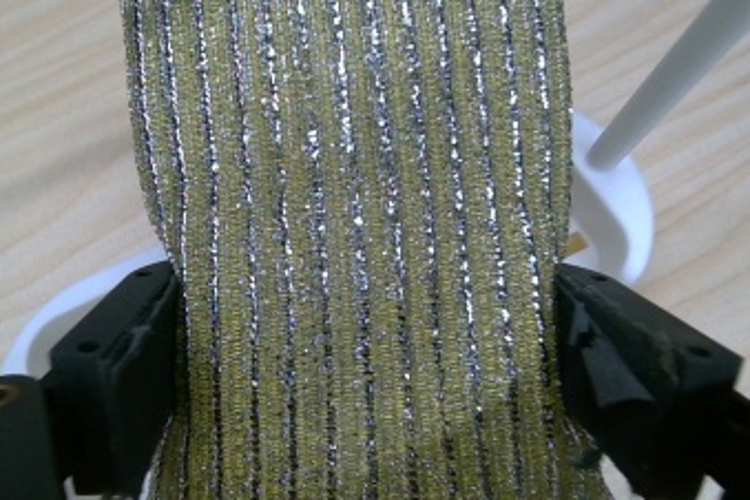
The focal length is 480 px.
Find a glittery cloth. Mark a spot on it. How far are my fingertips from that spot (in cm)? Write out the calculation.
Where the fingertips would meet: at (361, 297), depth ~ 11.4 cm
Glittery cloth: at (355, 125), depth ~ 7.9 cm
Ahead = object depth - fingertip depth = 7.9 - 11.4 = -3.5 cm
Right of the fingertips ~ -0.4 cm
Down from the fingertips ~ -3.1 cm
Distance = sqrt(ahead**2 + right**2 + down**2) = sqrt((-3.5)**2 + (-0.4)**2 + (-3.1)**2) = 4.7 cm
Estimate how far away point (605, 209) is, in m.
0.117
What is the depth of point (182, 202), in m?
0.080
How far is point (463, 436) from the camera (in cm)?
7.8
